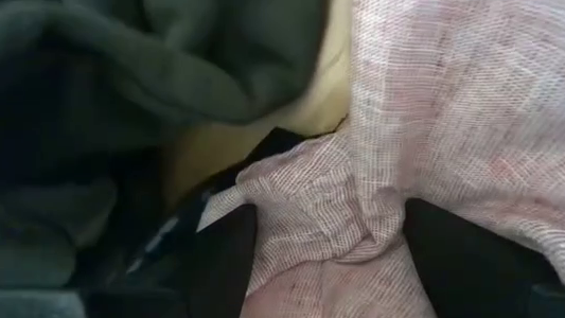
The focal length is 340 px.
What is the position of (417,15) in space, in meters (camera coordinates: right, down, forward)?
(0.032, -0.034, 0.080)

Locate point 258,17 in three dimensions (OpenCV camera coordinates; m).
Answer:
(-0.007, -0.042, 0.102)

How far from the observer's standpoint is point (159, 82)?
93mm

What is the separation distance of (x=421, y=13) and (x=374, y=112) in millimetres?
26

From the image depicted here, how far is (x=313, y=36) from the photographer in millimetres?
105

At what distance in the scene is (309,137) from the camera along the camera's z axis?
11.4cm

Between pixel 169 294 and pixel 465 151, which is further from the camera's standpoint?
pixel 465 151

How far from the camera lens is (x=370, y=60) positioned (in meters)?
0.08

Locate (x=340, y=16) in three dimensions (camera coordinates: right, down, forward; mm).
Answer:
(18, -44, 104)

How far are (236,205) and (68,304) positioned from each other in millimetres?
73

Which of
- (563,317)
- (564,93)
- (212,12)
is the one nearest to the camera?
(563,317)

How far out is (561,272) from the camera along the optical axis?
0.189 feet

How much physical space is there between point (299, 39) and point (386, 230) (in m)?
0.06

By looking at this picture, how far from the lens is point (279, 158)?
0.11 metres

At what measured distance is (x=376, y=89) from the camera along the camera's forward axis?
0.09 meters

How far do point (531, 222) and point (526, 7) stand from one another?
0.05m

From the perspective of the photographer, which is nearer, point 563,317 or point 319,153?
point 563,317

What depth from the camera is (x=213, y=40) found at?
10.4 cm

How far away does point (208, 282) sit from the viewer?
0.07 meters

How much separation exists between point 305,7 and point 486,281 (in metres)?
0.08

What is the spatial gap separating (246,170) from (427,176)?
0.06 m

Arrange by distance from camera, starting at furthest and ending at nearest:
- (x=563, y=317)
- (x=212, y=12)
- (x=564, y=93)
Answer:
(x=212, y=12) > (x=564, y=93) > (x=563, y=317)
